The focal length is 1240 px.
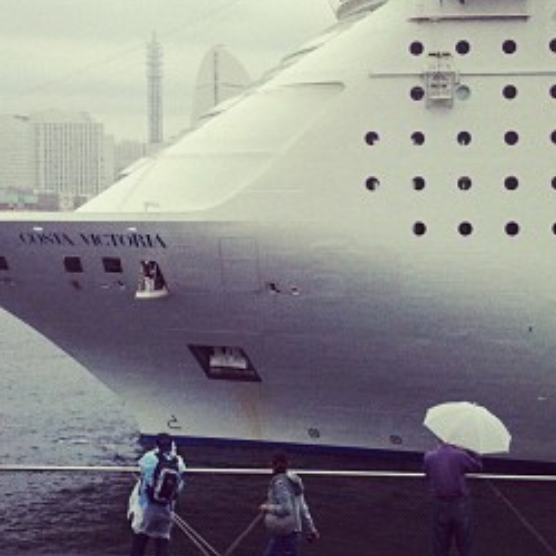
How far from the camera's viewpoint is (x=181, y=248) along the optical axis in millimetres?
19770

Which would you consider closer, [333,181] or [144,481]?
[144,481]

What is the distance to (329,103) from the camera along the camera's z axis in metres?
20.1

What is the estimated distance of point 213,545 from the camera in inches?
451

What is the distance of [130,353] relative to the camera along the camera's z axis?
2158 centimetres

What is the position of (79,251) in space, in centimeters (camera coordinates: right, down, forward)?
(-330, -44, 2042)

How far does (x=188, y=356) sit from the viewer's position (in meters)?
21.0

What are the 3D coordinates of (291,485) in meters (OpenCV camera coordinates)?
(0.09, 1.48, 9.06)

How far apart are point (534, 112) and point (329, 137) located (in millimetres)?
3217

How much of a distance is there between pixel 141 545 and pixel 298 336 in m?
10.4

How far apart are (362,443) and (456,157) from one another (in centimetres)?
492

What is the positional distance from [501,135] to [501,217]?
1319 millimetres

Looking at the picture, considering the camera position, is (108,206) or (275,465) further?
(108,206)

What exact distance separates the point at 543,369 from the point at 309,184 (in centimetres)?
460

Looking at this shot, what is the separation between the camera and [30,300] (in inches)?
851

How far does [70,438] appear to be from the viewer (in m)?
31.3

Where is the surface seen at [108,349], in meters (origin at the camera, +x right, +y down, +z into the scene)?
(-2.99, 1.26, 21.79)

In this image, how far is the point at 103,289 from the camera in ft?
67.9

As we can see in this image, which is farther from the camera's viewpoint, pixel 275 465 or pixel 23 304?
pixel 23 304

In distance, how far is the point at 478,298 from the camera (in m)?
19.4

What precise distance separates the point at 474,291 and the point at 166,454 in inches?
422
